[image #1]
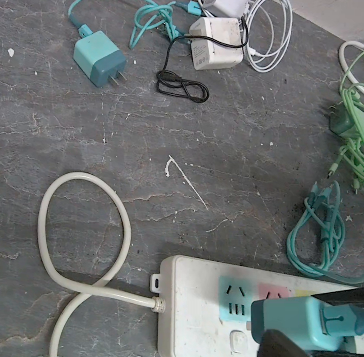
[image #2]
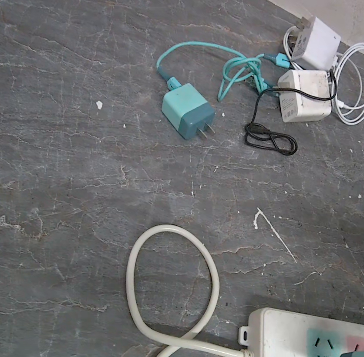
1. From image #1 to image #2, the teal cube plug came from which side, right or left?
left
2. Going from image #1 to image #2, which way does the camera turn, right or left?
left
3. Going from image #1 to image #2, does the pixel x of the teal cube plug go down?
no
